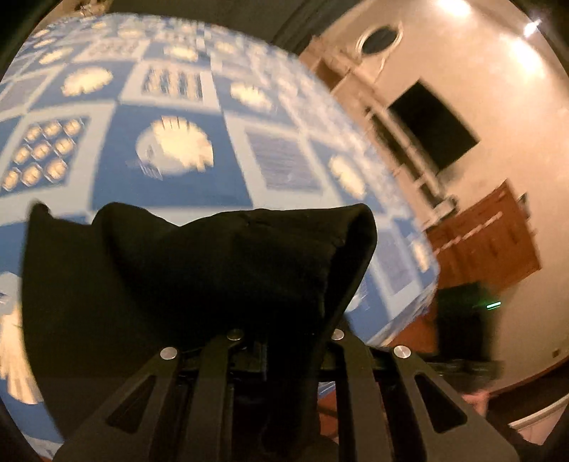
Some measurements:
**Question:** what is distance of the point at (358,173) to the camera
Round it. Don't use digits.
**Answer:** Sixty-one centimetres

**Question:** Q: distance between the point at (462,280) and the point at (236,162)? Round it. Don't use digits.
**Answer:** One hundred fifty-five centimetres

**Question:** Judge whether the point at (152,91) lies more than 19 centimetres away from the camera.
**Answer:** Yes

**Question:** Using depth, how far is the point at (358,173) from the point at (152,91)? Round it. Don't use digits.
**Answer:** Fifty-nine centimetres

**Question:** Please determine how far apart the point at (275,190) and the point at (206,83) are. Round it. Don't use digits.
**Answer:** Thirty-seven centimetres

